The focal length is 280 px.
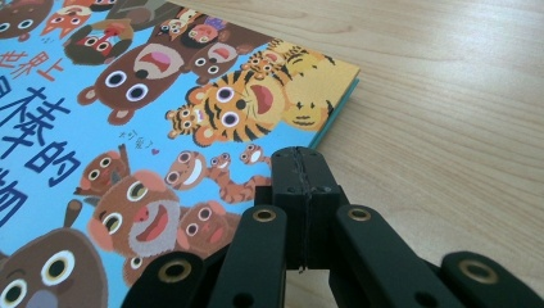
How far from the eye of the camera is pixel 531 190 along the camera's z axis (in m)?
0.115

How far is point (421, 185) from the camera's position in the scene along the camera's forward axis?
122mm

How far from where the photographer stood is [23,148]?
0.131m

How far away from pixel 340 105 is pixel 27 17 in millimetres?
217

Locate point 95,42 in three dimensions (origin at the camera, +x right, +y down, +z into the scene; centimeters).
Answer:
(-10.5, -6.6, 16.5)

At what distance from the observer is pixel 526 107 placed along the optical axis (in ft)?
0.443

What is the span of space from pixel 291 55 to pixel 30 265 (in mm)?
140

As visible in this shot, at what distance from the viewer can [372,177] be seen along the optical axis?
4.98 inches

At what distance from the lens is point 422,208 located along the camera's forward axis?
0.385 feet

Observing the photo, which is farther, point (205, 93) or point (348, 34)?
point (348, 34)

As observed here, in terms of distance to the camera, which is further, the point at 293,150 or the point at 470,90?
the point at 470,90

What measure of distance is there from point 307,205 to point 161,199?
6.4 cm

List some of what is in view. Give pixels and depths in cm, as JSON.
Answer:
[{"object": "light blue cover", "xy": [128, 128], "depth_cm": 12.9}]

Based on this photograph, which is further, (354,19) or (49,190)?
(354,19)

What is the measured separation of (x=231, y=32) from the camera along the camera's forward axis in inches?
6.12

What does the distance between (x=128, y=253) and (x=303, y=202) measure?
2.75 inches

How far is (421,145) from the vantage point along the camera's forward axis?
13.1 cm

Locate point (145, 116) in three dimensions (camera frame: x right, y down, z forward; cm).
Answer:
(-6.0, -1.8, 13.2)
